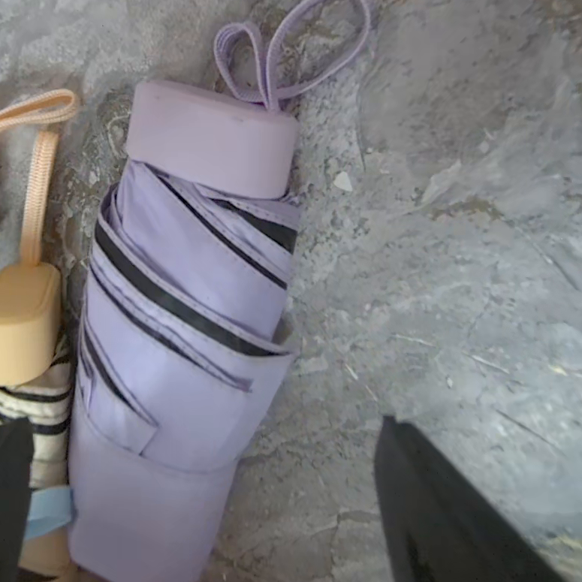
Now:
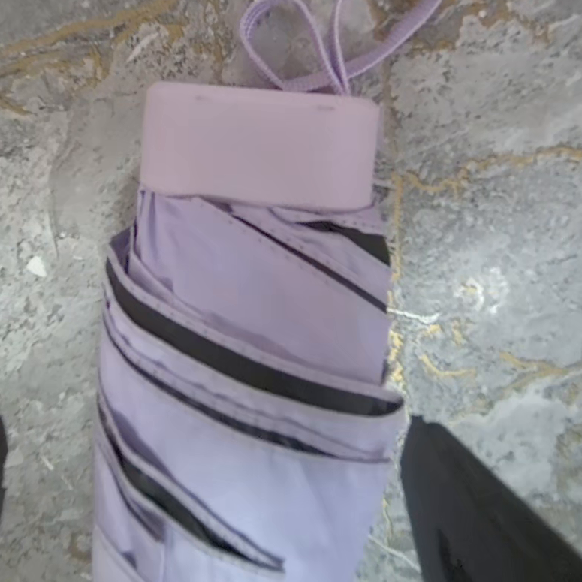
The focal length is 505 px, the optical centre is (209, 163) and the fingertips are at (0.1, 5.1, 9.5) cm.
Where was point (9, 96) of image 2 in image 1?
[319, 23]
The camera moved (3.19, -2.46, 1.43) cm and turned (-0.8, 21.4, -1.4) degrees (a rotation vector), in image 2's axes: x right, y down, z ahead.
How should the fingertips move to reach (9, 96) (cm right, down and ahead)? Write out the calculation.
Match in image 1: (319, 23)
Lens distortion: small
Corrected for the turn = (319, 23) rotated by (0.8, -21.4, 1.4) degrees = (132, 17)
Parallax in x = 132 - 9 = 123 px
Pixels from centre = 132 - 209 = -77 px
Depth = (focal length * move right - pixels from centre * move ahead) / parallax = (505 * 3.19 - (-77) * 1.43) / 123 = (1610.95 - (-110.11)) / 123 = 1721.06 / 123 = 14.0 cm
Right of the camera ~ -5.5 cm
Down from the camera ~ -1.7 cm
Offset = (right, down, depth) - fingertips = (-5.5, -1.7, 14.0) - (0.1, 5.1, 9.5) = (-5.6, -6.8, 4.5) cm
Would the fingertips close on that exact spot? no
